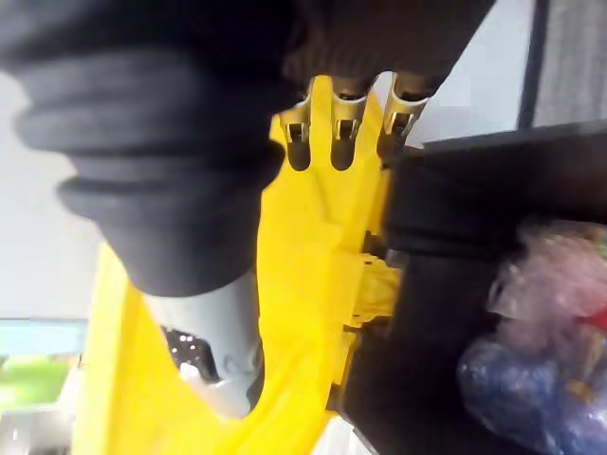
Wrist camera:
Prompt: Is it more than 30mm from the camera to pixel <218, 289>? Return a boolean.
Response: true

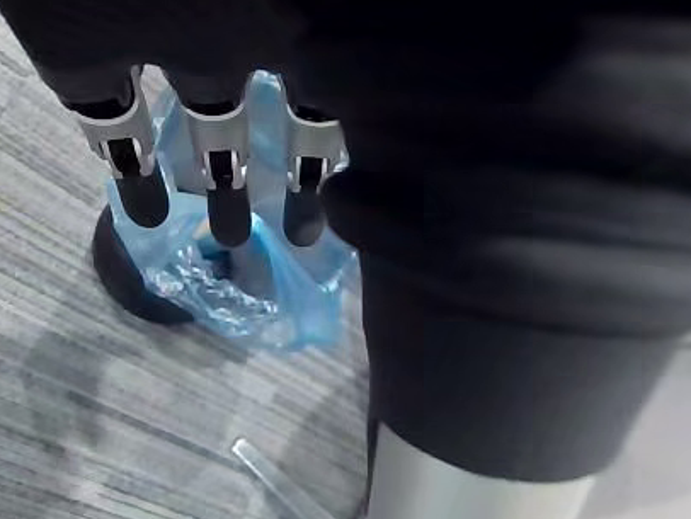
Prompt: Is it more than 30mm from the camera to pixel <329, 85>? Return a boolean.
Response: true

